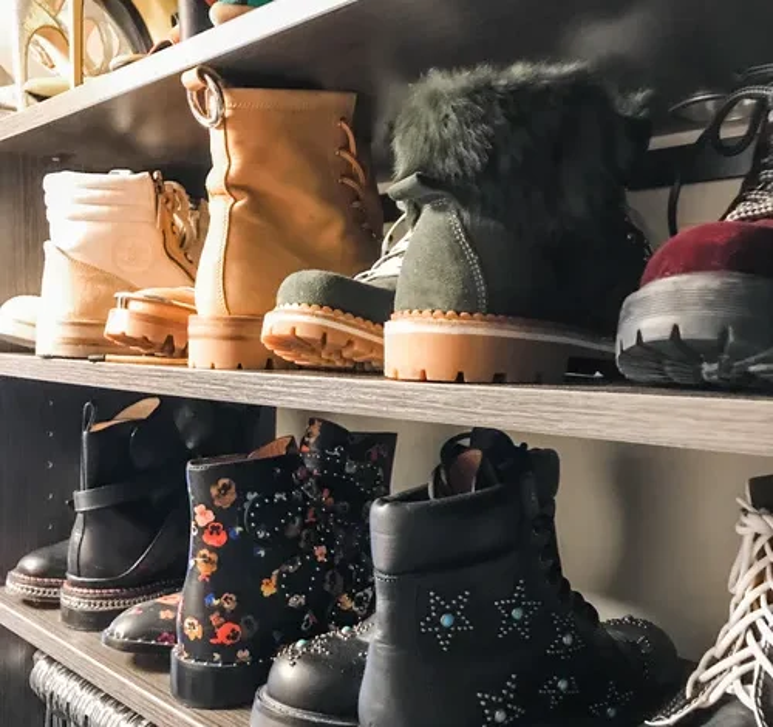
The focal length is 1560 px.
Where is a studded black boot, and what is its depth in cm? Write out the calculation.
Location: (277, 556)
Opposite edges: (190, 704), (345, 432)
Size in the image = √((345 − 190)² + (704 − 432)²) = 313 px
Physical size ≈ 22.2 cm
Depth = focal length × physical size ÷ size in the image = 1560 × 22.2 ÷ 313 = 110.6 cm
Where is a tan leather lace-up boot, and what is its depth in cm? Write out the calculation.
Location: (272, 208)
Opposite edges: (235, 365), (300, 93)
Size in the image = √((300 − 235)² + (365 − 93)²) = 280 px
Physical size ≈ 19.7 cm
Depth = focal length × physical size ÷ size in the image = 1560 × 19.7 ÷ 280 = 109.8 cm
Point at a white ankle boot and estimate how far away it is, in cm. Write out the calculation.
Location: (107, 252)
Opposite edges: (40, 354), (158, 175)
Size in the image = √((158 − 40)² + (354 − 175)²) = 214 px
Physical size ≈ 17.7 cm
Depth = focal length × physical size ÷ size in the image = 1560 × 17.7 ÷ 214 = 129.0 cm
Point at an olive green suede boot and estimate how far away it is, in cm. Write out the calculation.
Location: (514, 221)
Opposite edges: (480, 379), (544, 67)
Size in the image = √((544 − 480)² + (379 − 67)²) = 318 px
Physical size ≈ 19.2 cm
Depth = focal length × physical size ÷ size in the image = 1560 × 19.2 ÷ 318 = 94.2 cm
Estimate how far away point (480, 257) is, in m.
0.927
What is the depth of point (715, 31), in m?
0.980
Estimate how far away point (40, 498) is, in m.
1.475
